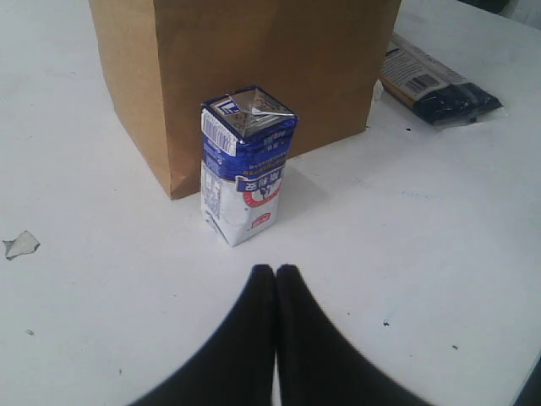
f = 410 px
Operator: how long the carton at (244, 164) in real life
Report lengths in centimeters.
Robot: 11
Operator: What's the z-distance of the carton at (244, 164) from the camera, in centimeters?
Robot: 24
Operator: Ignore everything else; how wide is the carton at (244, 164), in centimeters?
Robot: 5
